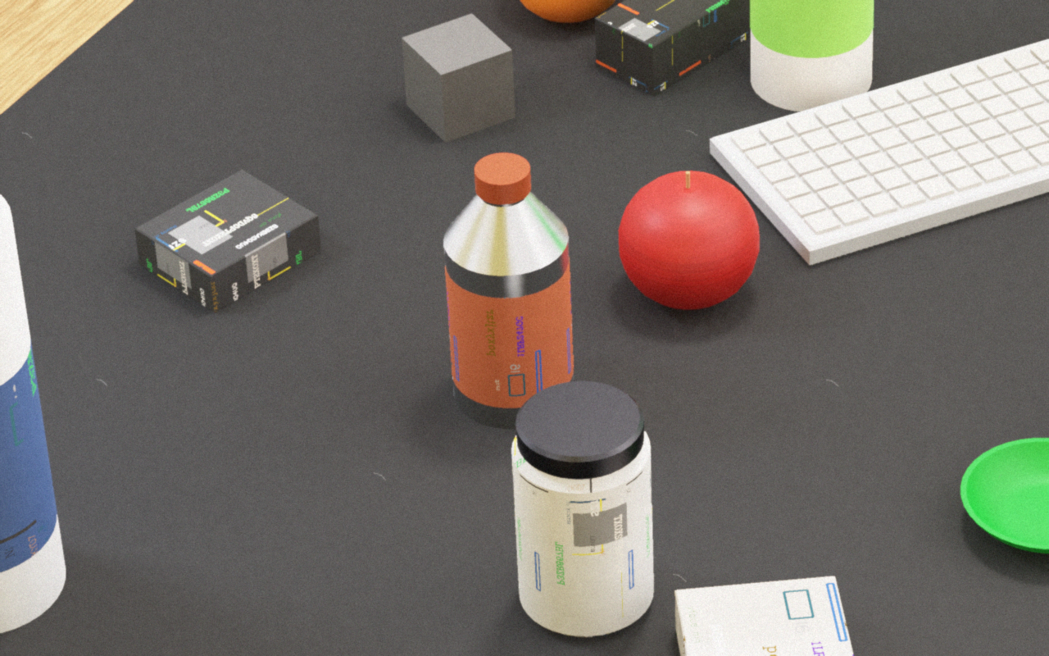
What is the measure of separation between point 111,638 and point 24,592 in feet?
0.17

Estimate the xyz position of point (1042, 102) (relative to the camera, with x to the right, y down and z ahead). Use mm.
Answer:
(317, -138, 2243)

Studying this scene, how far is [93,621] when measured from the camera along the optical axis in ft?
6.31

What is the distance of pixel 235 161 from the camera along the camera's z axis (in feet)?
7.40

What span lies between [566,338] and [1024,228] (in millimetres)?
314

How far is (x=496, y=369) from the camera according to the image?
79.20 inches

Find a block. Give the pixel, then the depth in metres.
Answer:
[458, 77], 2.240 metres

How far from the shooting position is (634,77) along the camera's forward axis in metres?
2.30

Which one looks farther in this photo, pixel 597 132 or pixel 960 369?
pixel 597 132

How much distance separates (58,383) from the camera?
208.5cm

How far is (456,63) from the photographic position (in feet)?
7.35

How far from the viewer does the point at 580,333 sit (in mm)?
2103

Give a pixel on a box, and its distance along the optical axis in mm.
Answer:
(228, 240), 2142 mm

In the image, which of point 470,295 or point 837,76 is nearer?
point 470,295

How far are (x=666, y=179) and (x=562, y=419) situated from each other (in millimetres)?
288

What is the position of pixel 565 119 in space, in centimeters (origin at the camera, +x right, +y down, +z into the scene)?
(2.5, -13.0, 227.7)

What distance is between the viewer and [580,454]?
182.4 cm

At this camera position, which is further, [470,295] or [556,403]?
[470,295]

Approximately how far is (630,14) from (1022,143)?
0.27 meters
